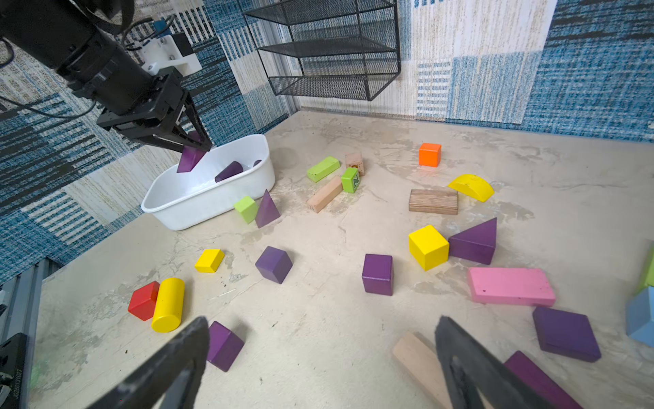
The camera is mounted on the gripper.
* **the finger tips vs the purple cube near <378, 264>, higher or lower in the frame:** lower
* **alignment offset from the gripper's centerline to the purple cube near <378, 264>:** right by 0.06 meters, down by 0.08 meters
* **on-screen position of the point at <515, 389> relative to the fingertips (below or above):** below
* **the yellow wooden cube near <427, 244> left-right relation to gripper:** right
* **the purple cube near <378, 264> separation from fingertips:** 0.16 meters
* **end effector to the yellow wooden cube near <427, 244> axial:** 0.14 meters
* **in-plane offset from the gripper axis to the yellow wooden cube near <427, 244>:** right by 0.11 meters, down by 0.06 meters
